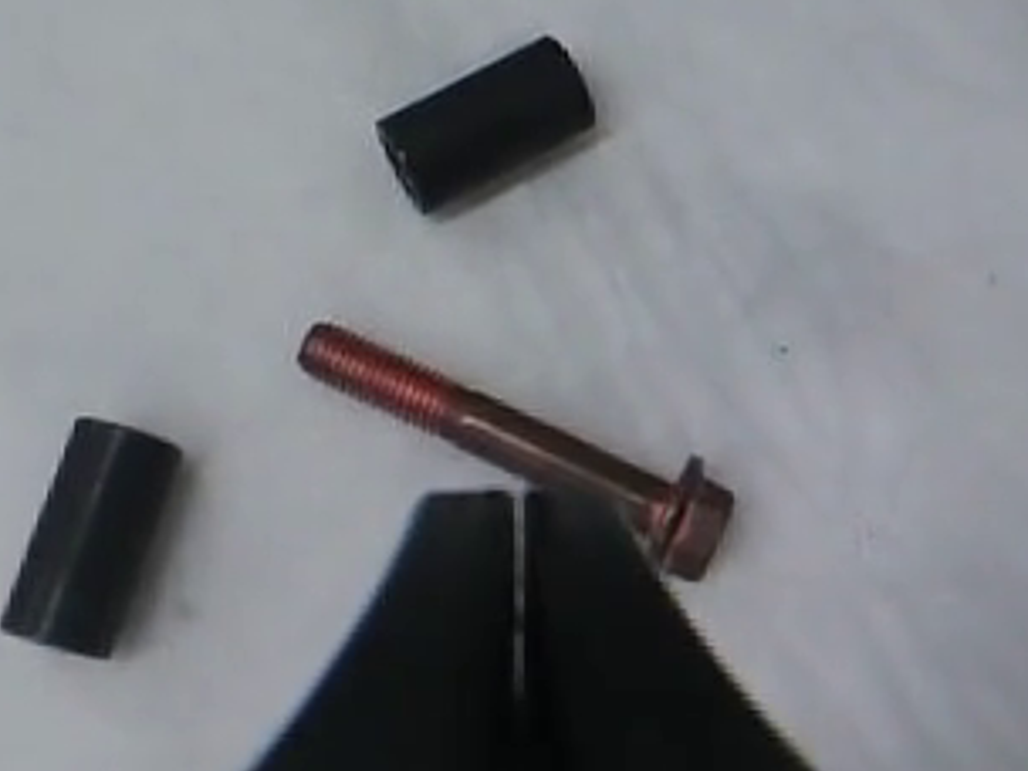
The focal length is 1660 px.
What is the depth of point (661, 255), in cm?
28.1
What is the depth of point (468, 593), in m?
0.10
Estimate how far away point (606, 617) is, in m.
0.10
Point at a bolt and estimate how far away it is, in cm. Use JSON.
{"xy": [681, 515], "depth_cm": 25.5}
